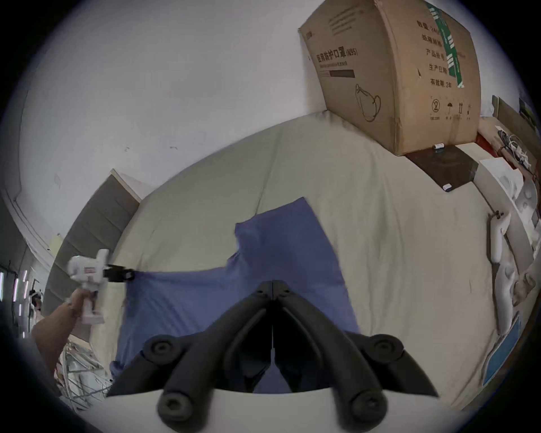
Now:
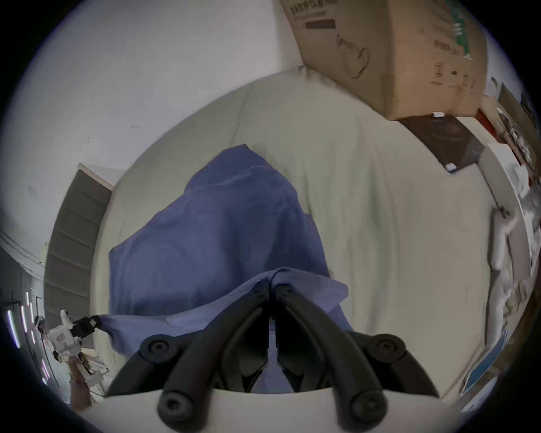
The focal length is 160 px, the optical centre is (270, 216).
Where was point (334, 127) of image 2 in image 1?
[352, 164]
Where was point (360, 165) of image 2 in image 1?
[372, 192]
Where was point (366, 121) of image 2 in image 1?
[378, 158]
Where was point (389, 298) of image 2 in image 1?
[399, 295]
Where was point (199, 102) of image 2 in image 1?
[234, 137]
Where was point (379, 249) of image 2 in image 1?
[388, 255]
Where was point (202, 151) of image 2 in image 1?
[239, 179]
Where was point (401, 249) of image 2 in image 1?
[406, 255]
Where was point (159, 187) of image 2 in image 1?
[195, 204]
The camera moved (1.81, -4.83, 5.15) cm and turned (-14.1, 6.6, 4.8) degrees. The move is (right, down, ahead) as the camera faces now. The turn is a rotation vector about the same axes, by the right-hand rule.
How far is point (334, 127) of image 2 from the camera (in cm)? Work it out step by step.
In image 1: (352, 164)
Lens distortion: too large to triangulate
Estimated depth: about 27.7 cm
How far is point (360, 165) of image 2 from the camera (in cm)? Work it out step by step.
In image 1: (372, 192)
Lens distortion: too large to triangulate
Estimated depth: about 22.4 cm
